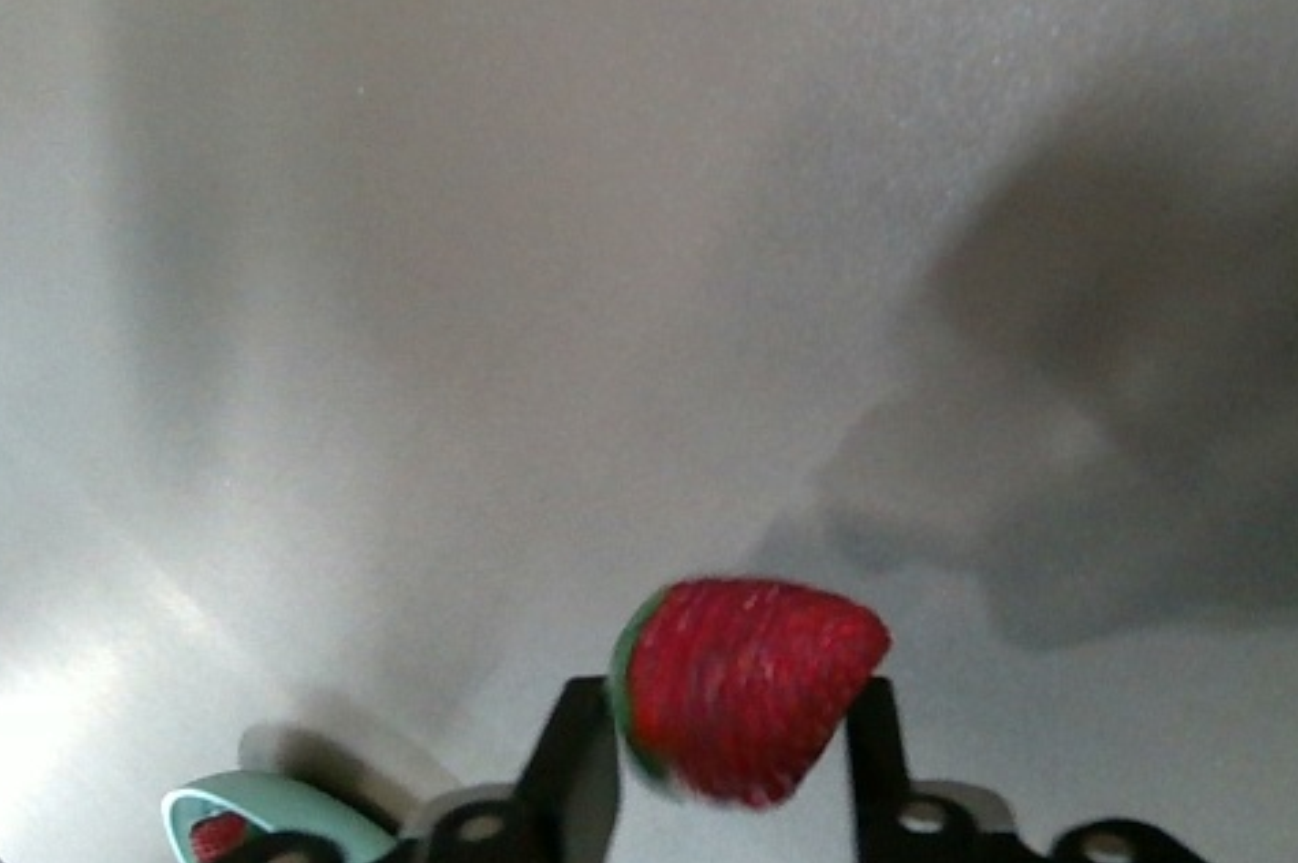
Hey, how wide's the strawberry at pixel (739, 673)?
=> Approx. 0.031 m.
